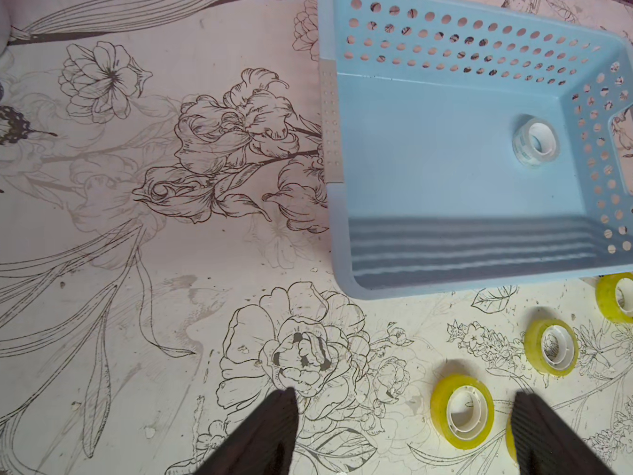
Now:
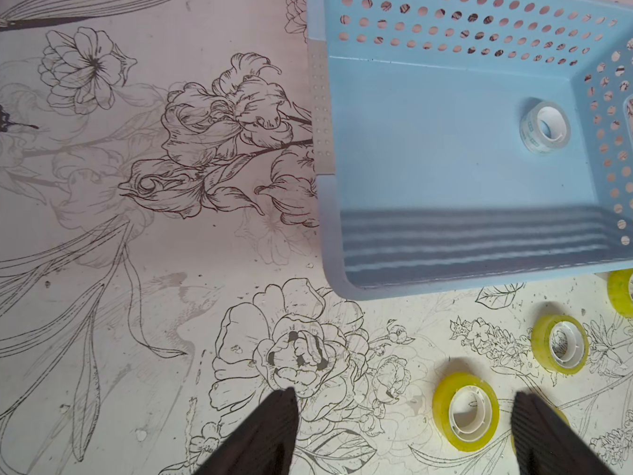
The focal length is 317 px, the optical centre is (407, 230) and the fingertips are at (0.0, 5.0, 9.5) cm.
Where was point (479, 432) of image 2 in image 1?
[475, 431]
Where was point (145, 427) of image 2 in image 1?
[154, 424]
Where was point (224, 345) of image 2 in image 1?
[232, 346]
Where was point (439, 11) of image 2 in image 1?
[438, 34]
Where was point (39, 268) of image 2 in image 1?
[54, 269]
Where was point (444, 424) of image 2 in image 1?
[442, 423]
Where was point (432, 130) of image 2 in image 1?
[430, 143]
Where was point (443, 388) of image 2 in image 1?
[441, 389]
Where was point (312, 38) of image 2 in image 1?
[323, 57]
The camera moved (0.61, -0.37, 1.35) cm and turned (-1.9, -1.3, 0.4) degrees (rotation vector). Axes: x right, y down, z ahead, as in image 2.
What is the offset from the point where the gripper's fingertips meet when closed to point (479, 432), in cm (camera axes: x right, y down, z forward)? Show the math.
In image 1: (475, 431)
Lens distortion: small
With the camera's turn undone = (475, 431) rotated by (1.9, 1.3, -0.4) degrees = (482, 417)
Shift in y = 417 − 432 = -15 px
Pixels from centre = 417 − 230 = 187 px
Depth = (focal length × move down − pixels from centre × move ahead) ÷ shift = (317 × (-0.37) − 187 × 1.35) ÷ (-15) = (-117.29 − 252.45) ÷ (-15) = -369.74 ÷ (-15) = 24.6 cm
Right of the camera ≈ 5.7 cm
Down from the camera ≈ 14.7 cm
From the fingertips = (right, down, depth) − fingertips = (5.7, 14.7, 24.6) − (0.0, 5.0, 9.5) = (5.7, 9.7, 15.1) cm
Would the fingertips close on that exact spot? no
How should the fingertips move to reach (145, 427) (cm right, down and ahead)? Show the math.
In image 1: (154, 424)
Lens distortion: small
With the camera's turn undone = (154, 424) rotated by (1.9, 1.3, -0.4) degrees = (172, 408)
Shift in x = 172 − 145 = 27 px
Pixels from centre = 172 − 407 = -235 px
Depth = (focal length × move right − pixels from centre × move ahead) ÷ shift = (317 × 0.61 − (-235) × 1.35) ÷ 27 = (193.37 − (-317.25)) ÷ 27 = 510.62 ÷ 27 = 18.9 cm
Right of the camera ≈ -15.6 cm
Down from the camera ≈ 11.1 cm
From the fingertips = (right, down, depth) − fingertips = (-15.6, 11.1, 18.9) − (0.0, 5.0, 9.5) = (-15.6, 6.1, 9.4) cm
Would the fingertips close on that exact spot? no
